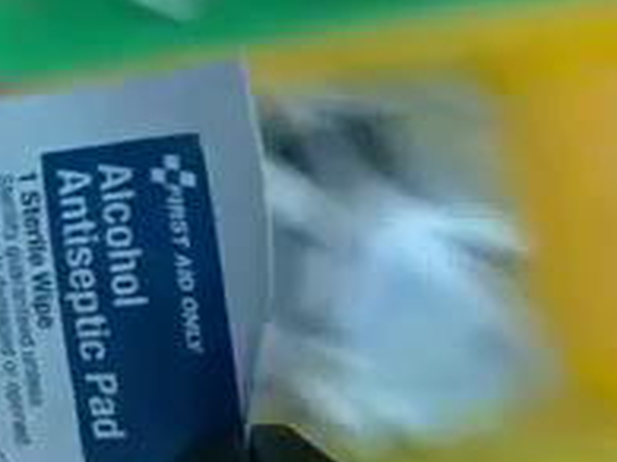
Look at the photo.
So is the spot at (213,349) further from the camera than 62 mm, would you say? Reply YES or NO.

YES

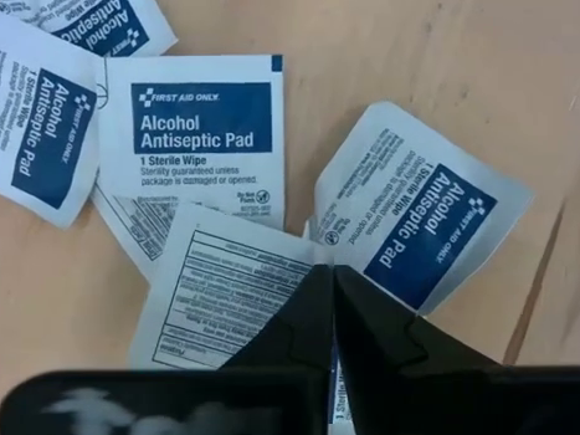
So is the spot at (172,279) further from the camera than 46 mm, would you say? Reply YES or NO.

YES

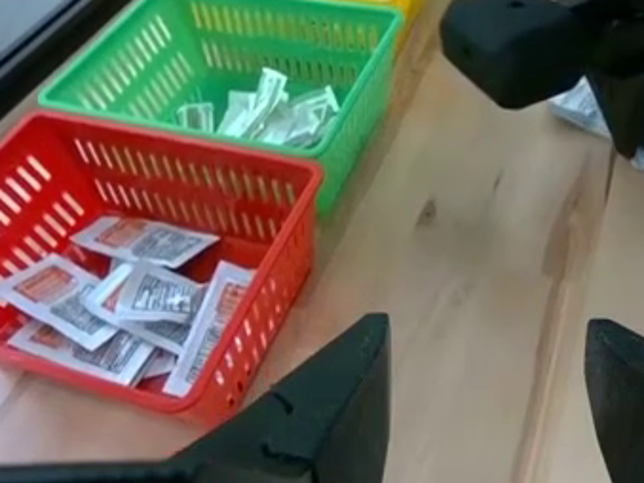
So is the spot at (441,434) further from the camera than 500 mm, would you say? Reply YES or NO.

NO

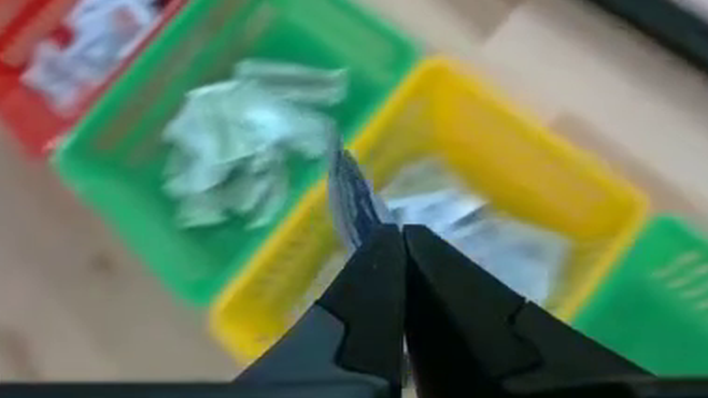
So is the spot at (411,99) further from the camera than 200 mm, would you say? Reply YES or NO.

YES

